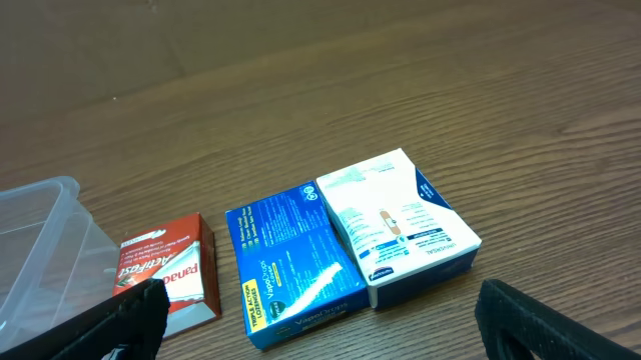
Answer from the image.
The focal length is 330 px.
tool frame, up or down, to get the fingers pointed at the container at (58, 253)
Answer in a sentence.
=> To aim directly at the container at (58, 253), the end effector must shift, in its own frame, down.
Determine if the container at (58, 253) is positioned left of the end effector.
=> Yep
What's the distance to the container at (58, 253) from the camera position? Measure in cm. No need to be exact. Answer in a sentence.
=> The camera sees the container at (58, 253) at a depth of 22 cm.
